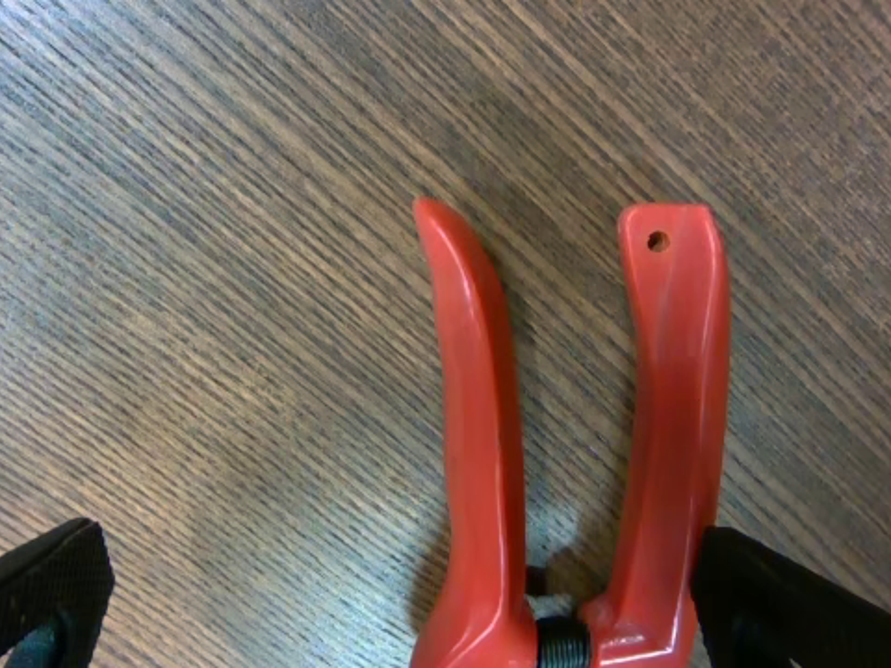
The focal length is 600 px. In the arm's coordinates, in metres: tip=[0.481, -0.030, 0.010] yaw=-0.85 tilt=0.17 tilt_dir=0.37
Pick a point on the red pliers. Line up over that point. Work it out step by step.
Red pliers: at (633, 628)
Spot straight below the gripper: (392, 484)
Error right in the picture ≈ 0.042 m
Error up in the picture ≈ -0.019 m
Picture right, in the arm's axes = (cos(yaw), sin(yaw)) = (cos(-0.85), sin(-0.85)) = (0.660, -0.751)
Picture up, in the arm's axes = (-sin(yaw), cos(yaw)) = (0.751, 0.660)
Move = error right · picture right + error up · picture up = 0.042 · (0.660, -0.751) + (-0.019) · (0.751, 0.660) = (0.013, -0.044) m
Goal = tip + move = (0.481, -0.030) + (0.013, -0.044) = (0.494, -0.074) m
Distance to move = √(0.013² + (-0.044)²) = 0.046 m
Lined up before moving (within 0.02 m)? 0.046 ≥ 0.02, so no
